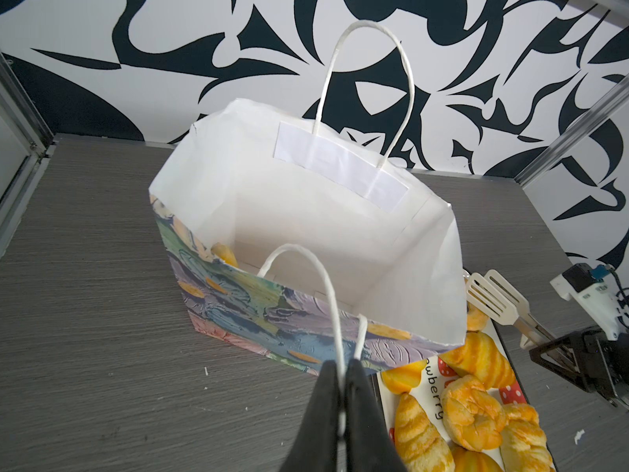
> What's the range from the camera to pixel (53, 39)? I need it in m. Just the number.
0.409
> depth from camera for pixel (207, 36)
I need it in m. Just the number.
0.418
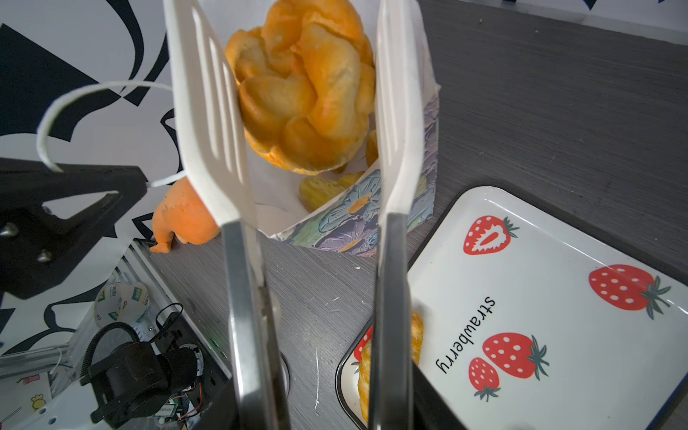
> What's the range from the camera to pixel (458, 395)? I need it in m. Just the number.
0.299
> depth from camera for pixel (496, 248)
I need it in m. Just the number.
0.315
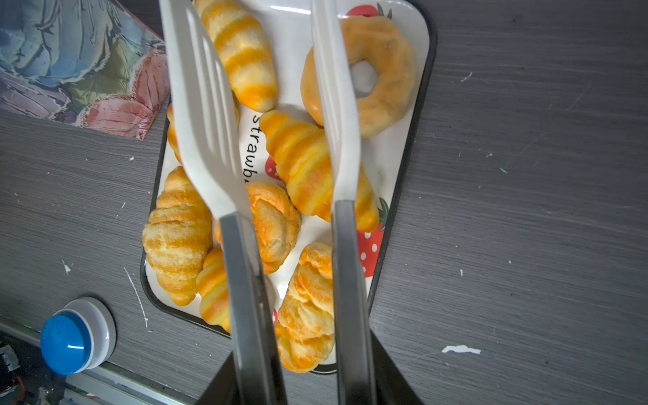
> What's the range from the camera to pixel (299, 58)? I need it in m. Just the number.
0.244
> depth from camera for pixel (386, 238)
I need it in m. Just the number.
0.219
